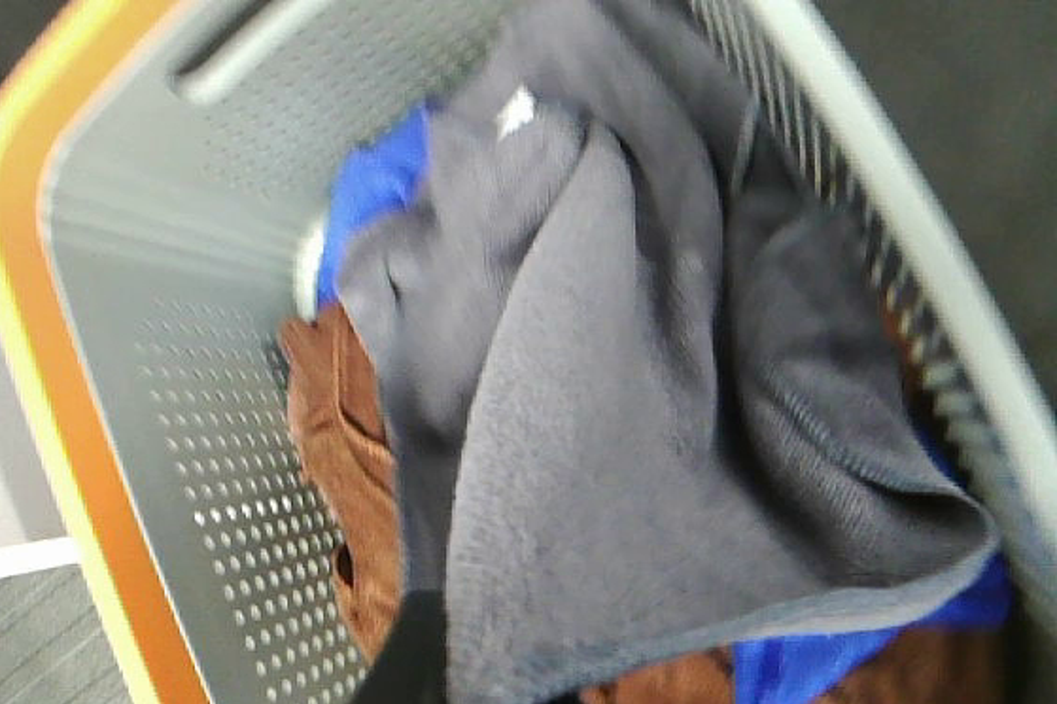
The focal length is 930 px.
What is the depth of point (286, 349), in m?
0.427
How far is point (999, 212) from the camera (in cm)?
37.1
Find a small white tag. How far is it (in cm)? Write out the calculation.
Pixel: (513, 114)
Edges: (498, 131), (532, 96)
Span in pixels = sqrt((532 - 498)^2 + (131 - 96)^2) = 49 px
Physical span: about 1.7 cm
Depth = focal length * physical span / span in pixels = 930 * 1.7 / 49 = 32.3 cm
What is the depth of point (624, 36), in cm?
33.7
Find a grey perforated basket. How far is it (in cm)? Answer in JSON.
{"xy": [171, 379], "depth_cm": 38.5}
